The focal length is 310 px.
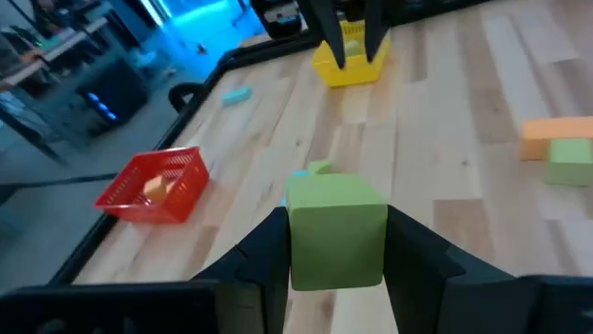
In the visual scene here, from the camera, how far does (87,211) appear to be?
7.595 feet

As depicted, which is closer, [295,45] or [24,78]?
[295,45]

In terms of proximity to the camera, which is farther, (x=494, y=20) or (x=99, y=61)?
(x=99, y=61)

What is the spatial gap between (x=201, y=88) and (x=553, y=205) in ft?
2.24

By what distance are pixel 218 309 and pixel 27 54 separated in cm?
390.6

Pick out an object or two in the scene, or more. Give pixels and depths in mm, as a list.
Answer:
- light green block (334, 230): 89 mm

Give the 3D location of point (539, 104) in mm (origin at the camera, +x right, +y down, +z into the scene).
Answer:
(282, -73, 349)

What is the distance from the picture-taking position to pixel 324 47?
55.1cm

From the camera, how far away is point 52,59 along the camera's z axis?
115.78 inches

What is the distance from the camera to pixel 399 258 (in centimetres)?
8.0

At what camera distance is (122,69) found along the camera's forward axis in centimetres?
330.9

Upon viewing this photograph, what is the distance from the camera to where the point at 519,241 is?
256 mm

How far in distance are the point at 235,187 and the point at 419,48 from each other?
1.295 feet

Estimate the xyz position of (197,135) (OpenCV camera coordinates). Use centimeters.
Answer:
(-19.9, -6.3, 62.0)

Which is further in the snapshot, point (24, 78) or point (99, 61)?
point (99, 61)

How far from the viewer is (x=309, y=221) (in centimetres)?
8.8

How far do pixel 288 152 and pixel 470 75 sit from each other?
0.929ft

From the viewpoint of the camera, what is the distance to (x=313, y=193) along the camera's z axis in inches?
3.88
